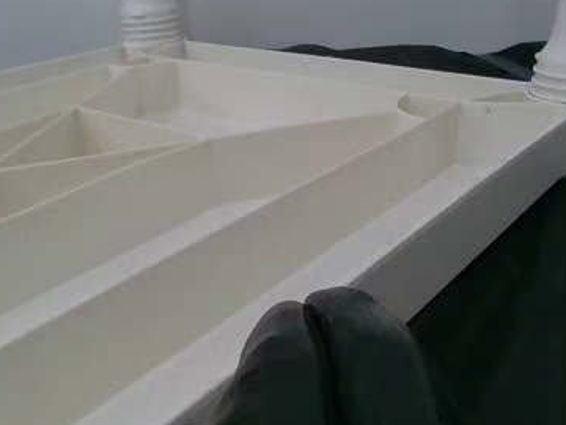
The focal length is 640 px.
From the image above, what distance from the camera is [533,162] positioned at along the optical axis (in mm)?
287

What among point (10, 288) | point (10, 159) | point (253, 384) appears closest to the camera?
point (253, 384)

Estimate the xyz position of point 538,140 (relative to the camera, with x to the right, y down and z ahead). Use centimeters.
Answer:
(11.2, -3.1, 28.5)

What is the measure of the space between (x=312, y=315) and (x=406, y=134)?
219 millimetres

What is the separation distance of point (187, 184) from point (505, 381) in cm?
15.4

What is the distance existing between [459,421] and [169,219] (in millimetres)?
225

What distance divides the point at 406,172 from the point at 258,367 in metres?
0.236

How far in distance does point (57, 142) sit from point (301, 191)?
0.567 feet

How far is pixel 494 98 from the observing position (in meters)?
0.333

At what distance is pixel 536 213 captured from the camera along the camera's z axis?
305 mm

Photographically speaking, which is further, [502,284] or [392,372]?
[502,284]

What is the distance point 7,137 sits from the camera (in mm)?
345

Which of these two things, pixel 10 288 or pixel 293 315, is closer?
pixel 293 315

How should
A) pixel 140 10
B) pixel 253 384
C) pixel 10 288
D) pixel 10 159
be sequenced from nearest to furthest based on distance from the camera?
pixel 253 384, pixel 10 288, pixel 10 159, pixel 140 10

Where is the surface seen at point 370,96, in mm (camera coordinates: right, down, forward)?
(46, -62, 349)

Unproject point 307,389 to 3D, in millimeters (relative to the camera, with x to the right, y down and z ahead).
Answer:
(2, 19, 66)

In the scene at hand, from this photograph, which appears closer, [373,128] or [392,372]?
[392,372]

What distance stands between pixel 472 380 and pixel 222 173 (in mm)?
148

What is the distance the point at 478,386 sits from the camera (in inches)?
7.81

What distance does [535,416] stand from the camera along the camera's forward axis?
0.187 metres

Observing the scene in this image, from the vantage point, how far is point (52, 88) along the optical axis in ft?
1.329

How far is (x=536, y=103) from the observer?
0.317 m

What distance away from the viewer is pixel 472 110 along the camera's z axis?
32.5 centimetres
